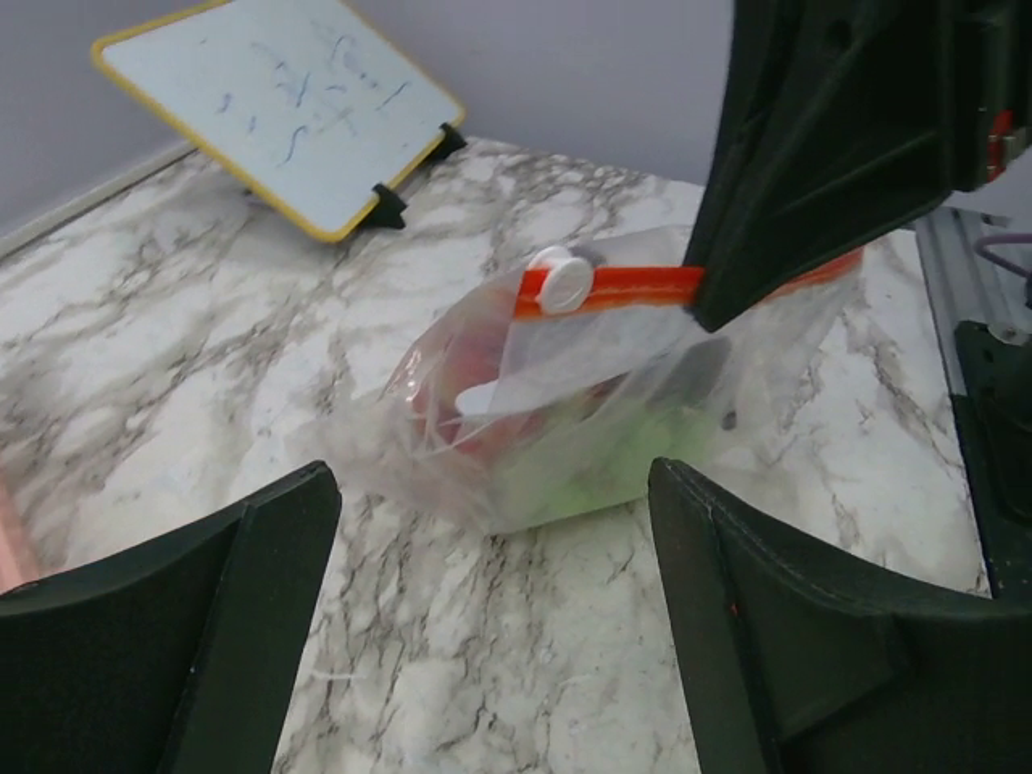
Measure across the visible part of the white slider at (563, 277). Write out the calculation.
Physical span ≈ 1.7 cm
Edges: (556, 245), (571, 311)
Span in pixels = √((571 − 556)² + (311 − 245)²) = 68 px
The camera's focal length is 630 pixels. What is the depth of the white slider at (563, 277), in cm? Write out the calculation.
Distance from the camera = focal length × physical span / span in pixels = 630 × 1.7 / 68 = 15.8 cm
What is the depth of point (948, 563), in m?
0.35
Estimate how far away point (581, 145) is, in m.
0.70
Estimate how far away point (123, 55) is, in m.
0.45
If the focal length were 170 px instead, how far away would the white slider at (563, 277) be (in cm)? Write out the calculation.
Distance from the camera = focal length × physical span / span in pixels = 170 × 1.7 / 68 = 4.2 cm
